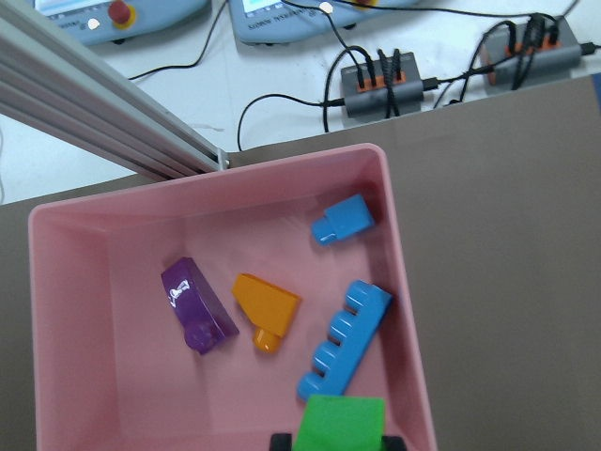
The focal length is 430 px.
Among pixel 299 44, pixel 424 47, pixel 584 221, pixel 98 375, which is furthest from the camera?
pixel 299 44

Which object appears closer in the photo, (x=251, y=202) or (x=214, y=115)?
(x=251, y=202)

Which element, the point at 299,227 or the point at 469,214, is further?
the point at 299,227

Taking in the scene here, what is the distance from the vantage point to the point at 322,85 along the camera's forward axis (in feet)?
1.893

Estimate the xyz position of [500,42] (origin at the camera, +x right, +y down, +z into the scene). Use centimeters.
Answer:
(23.4, -21.3, 50.9)

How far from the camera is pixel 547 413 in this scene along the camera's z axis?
377 mm

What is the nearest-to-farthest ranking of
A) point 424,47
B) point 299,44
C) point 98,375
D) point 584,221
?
point 584,221 → point 98,375 → point 424,47 → point 299,44

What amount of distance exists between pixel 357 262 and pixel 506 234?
0.462 feet

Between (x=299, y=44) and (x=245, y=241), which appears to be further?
(x=299, y=44)

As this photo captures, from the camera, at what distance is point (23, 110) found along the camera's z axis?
10.41 inches

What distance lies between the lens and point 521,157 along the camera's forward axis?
411 mm

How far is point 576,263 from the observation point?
389 mm

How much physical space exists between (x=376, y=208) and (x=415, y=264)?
0.066 meters

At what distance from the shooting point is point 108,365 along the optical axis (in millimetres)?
453

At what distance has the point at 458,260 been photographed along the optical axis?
0.410 m

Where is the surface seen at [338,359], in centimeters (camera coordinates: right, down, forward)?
(3.3, 12.1, 38.9)

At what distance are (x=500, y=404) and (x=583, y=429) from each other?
0.226 ft

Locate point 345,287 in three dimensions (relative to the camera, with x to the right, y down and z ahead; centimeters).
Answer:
(4.3, 6.2, 42.7)

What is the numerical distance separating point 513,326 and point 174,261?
341 millimetres

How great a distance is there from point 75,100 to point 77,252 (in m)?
0.225

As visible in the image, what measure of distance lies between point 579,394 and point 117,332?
1.478ft

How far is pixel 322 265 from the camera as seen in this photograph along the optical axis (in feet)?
1.425

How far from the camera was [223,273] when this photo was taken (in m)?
0.454
